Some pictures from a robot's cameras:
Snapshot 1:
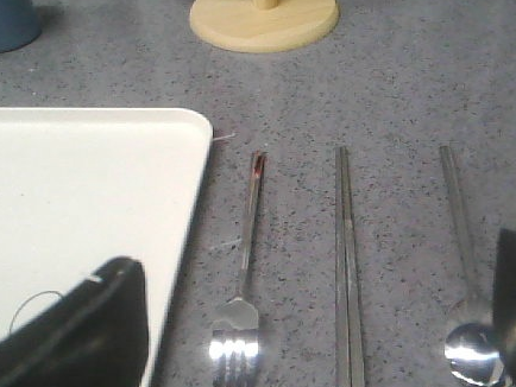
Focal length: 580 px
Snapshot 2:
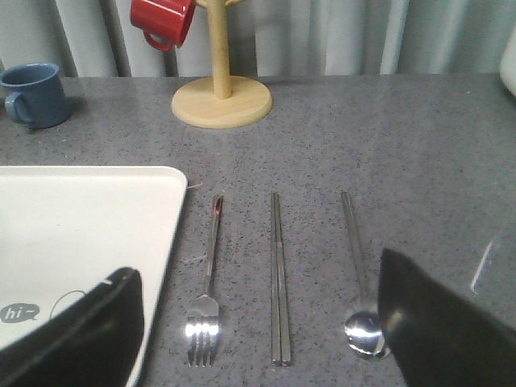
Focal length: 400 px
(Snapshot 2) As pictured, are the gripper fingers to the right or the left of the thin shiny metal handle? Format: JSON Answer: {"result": "left"}
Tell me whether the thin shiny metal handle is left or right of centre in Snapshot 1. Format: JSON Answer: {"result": "right"}
